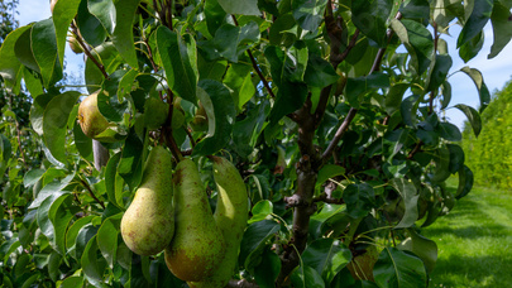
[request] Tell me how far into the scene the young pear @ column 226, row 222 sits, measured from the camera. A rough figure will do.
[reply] I'd say 55 cm.
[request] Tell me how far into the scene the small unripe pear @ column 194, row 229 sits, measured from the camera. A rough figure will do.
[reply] I'd say 50 cm.
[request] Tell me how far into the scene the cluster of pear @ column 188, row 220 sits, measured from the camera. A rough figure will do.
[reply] I'd say 51 cm.
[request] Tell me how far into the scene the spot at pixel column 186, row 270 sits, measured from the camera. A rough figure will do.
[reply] I'd say 50 cm.
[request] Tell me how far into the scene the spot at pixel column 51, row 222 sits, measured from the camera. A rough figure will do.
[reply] I'd say 72 cm.
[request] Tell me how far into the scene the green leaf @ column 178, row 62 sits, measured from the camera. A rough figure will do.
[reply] I'd say 46 cm.
